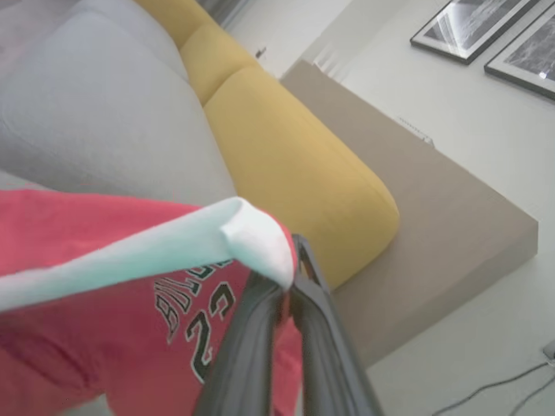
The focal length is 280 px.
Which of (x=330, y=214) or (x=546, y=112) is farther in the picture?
(x=546, y=112)

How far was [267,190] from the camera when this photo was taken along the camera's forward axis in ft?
2.78

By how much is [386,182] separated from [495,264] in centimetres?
40.3

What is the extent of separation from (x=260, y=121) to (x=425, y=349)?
98.2 cm

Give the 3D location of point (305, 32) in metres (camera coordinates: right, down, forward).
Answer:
(0.180, -1.111, 1.813)

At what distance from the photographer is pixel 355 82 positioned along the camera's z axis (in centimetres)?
169.4

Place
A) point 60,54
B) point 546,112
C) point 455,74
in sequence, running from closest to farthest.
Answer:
1. point 60,54
2. point 546,112
3. point 455,74

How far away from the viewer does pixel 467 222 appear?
75.7 centimetres

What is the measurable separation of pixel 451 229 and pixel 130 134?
0.84 metres

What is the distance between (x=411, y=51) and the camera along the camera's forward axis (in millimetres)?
1522

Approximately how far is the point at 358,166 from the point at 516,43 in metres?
1.04

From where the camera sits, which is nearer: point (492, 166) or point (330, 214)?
point (330, 214)

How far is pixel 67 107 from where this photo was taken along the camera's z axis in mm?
492

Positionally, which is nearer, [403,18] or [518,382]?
[518,382]

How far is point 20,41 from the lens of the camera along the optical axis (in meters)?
1.21

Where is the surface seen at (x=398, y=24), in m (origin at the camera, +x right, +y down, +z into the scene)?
(0.722, -1.100, 1.687)

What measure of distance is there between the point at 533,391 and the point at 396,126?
2.998 ft

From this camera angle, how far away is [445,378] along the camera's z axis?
0.82 meters

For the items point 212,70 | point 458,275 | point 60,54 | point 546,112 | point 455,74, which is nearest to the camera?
point 60,54

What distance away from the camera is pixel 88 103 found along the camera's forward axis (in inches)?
21.51

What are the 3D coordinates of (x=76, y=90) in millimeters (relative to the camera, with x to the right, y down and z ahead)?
(-388, -228, 551)

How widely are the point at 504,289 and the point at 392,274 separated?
0.37 m

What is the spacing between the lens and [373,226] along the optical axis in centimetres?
74.8
